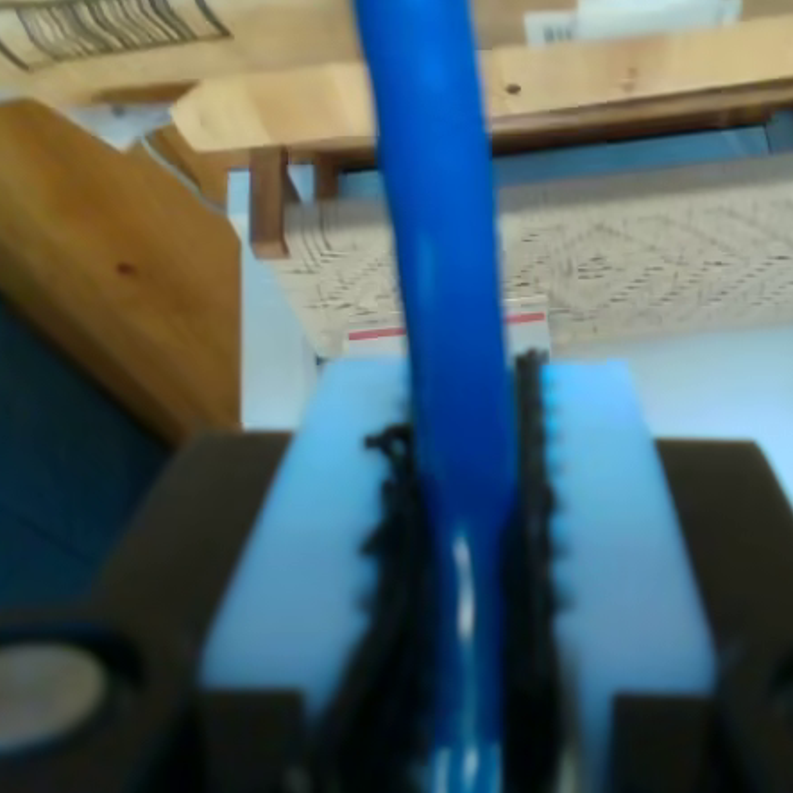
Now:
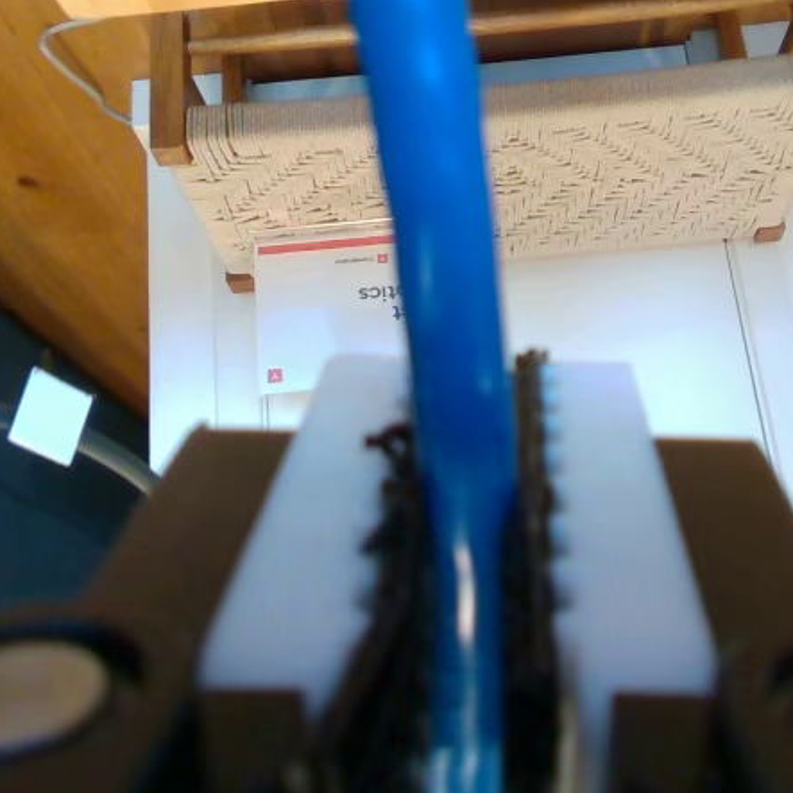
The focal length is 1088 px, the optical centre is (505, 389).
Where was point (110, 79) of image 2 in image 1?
[206, 171]
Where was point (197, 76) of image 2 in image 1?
[292, 171]
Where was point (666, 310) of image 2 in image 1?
[751, 390]
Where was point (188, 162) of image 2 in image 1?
[284, 255]
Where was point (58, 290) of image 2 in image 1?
[150, 370]
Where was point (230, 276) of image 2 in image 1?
[319, 360]
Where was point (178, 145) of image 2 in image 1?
[275, 240]
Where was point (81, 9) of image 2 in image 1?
[204, 142]
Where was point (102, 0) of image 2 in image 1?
[225, 134]
